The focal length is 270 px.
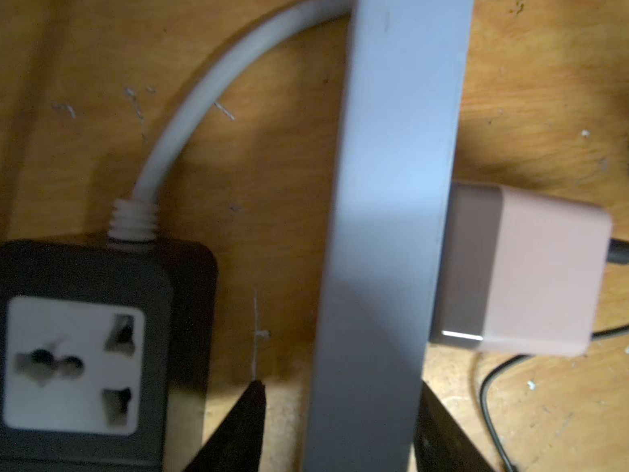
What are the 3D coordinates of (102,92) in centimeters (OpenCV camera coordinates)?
(-7.3, -4.6, 9.9)

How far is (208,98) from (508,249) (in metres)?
0.100

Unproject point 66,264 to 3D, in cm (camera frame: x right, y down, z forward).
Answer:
(-6.4, 0.7, 7.5)

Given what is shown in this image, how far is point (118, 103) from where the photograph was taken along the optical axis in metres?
0.100

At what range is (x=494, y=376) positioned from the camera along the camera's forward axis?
10.9 cm

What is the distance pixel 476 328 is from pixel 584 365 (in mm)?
93

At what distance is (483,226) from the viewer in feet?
0.216

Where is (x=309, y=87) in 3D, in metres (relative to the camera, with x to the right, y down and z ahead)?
(-0.001, -0.051, 0.100)

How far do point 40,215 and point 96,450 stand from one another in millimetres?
76

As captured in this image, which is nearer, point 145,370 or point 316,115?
point 145,370

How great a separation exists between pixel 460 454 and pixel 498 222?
0.176ft

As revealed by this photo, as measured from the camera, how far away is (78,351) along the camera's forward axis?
0.249 feet

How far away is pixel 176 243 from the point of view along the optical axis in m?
0.095

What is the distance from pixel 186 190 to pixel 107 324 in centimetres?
4.6

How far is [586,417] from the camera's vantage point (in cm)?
11.2

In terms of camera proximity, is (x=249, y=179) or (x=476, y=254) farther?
(x=249, y=179)

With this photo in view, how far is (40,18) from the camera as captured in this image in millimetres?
97

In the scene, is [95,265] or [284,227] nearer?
[95,265]

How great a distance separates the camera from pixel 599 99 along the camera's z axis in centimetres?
10.2

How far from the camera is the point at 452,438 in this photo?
0.221 feet
